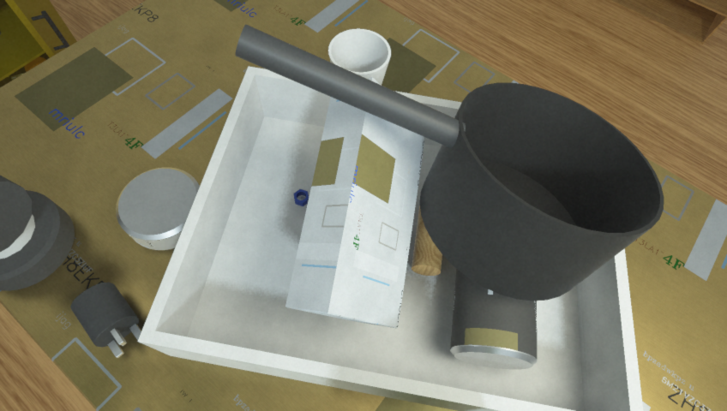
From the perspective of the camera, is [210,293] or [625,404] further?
[210,293]

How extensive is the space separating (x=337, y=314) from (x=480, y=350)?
137mm

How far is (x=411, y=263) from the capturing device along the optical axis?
0.462 meters

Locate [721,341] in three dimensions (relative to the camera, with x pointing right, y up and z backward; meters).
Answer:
(0.365, -0.139, -0.445)

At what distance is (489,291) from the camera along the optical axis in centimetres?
37.9

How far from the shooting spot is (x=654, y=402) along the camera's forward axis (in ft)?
1.359

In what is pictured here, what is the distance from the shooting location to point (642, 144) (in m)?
1.535

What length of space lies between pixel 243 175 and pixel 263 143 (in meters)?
0.050

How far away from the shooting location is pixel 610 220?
1.259ft

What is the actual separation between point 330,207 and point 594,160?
0.839ft

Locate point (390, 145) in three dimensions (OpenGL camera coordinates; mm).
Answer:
(22, 50, -362)

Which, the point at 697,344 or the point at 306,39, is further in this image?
the point at 306,39

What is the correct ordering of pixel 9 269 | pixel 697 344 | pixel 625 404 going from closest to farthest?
1. pixel 625 404
2. pixel 9 269
3. pixel 697 344

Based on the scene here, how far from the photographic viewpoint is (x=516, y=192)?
0.438 meters

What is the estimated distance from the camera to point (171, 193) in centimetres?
45.0

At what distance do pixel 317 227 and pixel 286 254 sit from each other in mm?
144

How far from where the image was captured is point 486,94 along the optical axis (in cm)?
38.4
